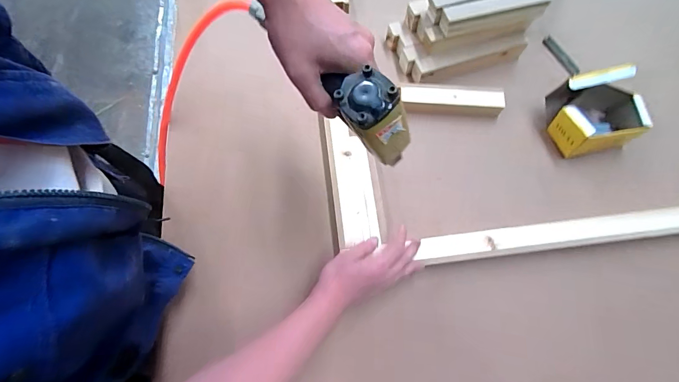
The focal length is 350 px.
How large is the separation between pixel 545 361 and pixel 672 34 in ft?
2.87

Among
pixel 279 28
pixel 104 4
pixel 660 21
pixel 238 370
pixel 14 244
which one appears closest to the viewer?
pixel 14 244

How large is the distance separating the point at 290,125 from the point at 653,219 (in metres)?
0.61

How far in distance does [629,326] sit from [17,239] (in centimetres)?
69.0

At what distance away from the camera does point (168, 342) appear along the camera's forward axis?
1.618 ft

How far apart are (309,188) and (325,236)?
0.09 meters

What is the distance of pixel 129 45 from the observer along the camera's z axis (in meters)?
1.66

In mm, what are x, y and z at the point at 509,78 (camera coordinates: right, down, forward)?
(317, -209, 651)

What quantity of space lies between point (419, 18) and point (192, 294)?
1.985 ft

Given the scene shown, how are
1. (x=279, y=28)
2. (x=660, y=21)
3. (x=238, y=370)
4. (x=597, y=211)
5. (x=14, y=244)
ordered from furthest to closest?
1. (x=660, y=21)
2. (x=597, y=211)
3. (x=238, y=370)
4. (x=279, y=28)
5. (x=14, y=244)

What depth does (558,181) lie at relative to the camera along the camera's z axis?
2.002ft

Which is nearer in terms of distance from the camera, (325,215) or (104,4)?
(325,215)

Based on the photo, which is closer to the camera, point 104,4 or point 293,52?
point 293,52

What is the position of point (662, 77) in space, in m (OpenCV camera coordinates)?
(0.789, -0.277, 0.853)

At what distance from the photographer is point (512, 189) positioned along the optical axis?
1.952 feet

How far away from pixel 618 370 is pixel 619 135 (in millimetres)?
357

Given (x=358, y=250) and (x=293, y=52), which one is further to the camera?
(x=358, y=250)

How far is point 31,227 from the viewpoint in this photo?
17.8cm

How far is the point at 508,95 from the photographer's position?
0.64 metres

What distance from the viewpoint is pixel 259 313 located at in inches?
21.07

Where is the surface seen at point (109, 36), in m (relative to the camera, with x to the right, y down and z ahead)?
(-1.120, -0.751, 1.700)

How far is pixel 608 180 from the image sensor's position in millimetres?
616

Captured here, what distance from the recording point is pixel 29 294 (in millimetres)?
181
